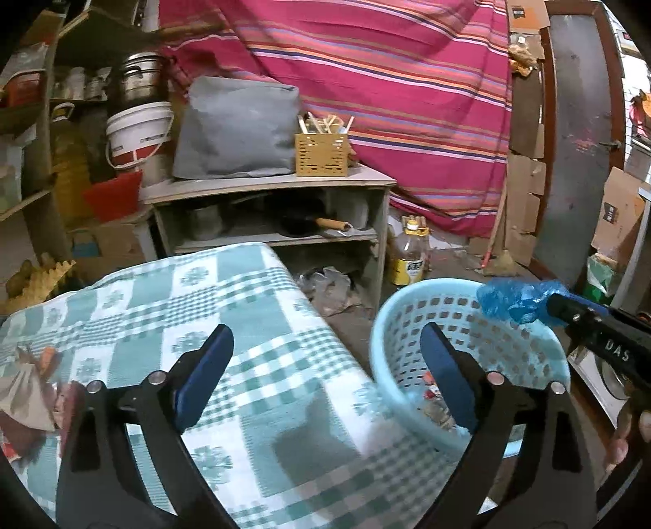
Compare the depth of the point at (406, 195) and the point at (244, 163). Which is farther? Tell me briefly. It's the point at (406, 195).
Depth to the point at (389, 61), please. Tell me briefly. It's 84.0 centimetres away.
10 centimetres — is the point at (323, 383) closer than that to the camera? no
